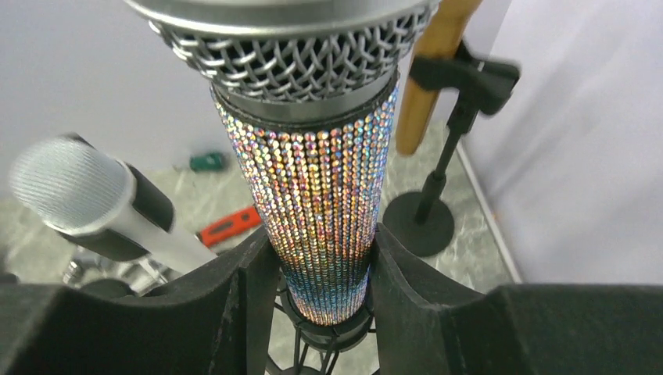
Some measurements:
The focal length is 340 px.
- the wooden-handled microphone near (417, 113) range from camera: 319 mm
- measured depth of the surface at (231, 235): 531 mm
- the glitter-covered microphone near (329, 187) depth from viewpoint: 76 mm
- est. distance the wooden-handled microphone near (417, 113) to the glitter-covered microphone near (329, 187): 263 mm
